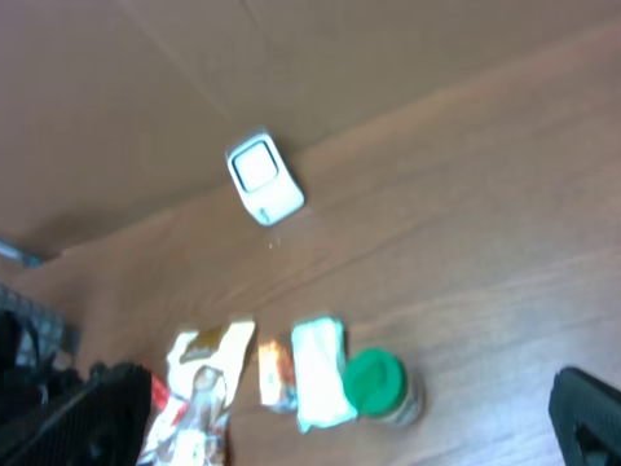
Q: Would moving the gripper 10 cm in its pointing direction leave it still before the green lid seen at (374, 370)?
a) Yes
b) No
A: a
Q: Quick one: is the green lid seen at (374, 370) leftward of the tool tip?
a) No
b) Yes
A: a
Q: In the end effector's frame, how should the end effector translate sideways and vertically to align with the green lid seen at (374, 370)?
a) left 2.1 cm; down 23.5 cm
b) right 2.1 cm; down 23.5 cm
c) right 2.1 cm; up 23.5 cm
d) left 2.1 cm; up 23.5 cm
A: b
